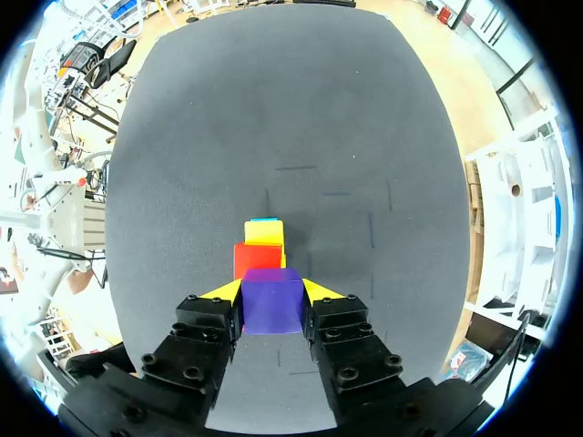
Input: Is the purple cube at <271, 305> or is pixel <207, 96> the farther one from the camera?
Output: Pixel <207, 96>.
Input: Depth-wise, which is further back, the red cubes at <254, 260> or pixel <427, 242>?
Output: Pixel <427, 242>.
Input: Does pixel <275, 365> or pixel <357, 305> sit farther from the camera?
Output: Pixel <275, 365>.
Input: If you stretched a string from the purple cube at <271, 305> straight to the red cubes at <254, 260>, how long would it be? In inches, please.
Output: 1.3 inches.
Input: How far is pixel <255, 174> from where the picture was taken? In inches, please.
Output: 9.6 inches.
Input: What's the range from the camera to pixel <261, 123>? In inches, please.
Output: 9.8 inches.
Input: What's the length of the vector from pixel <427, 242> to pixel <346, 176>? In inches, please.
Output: 6.2 inches.
